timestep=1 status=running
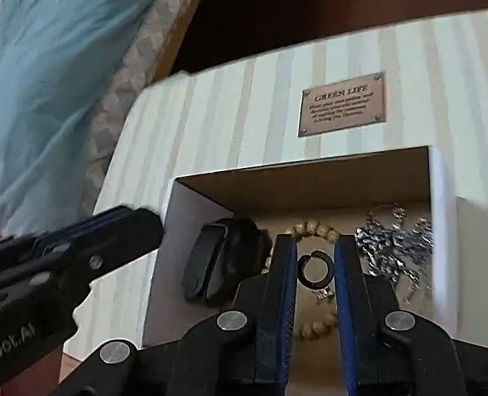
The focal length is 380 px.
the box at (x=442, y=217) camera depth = 5.9 in
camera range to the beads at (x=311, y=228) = 10.2 in
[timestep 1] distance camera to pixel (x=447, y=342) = 2.8 in
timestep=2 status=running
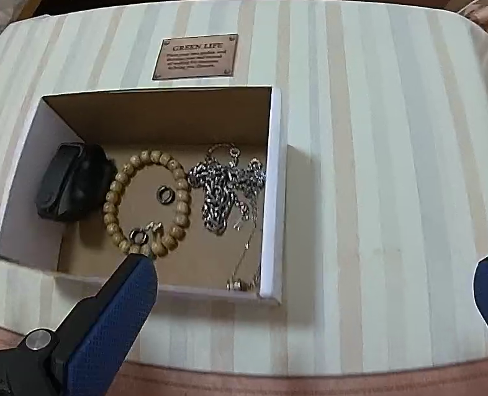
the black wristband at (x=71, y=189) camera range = 9.7 in
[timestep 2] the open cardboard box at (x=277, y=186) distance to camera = 7.6 in
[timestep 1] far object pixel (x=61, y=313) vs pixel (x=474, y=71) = pixel (x=474, y=71)
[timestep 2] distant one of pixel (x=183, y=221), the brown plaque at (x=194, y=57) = the brown plaque at (x=194, y=57)
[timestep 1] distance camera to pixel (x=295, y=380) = 9.2 in
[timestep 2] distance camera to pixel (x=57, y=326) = 10.3 in
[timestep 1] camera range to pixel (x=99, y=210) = 17.6 in
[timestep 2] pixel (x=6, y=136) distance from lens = 13.2 in
